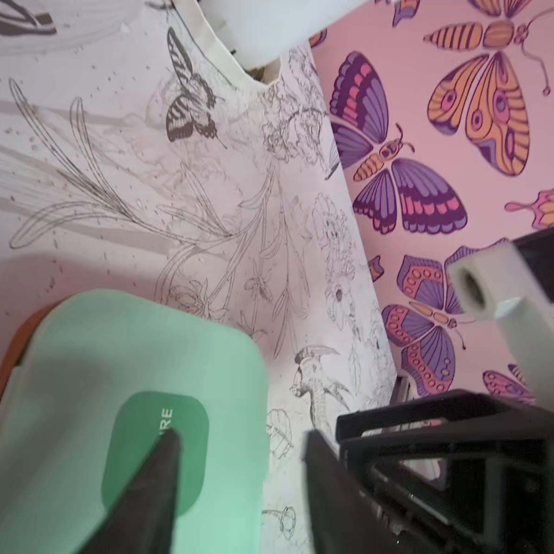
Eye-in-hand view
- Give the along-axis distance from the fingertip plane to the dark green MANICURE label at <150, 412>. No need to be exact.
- About 2 cm, forward only.
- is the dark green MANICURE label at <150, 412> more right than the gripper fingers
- No
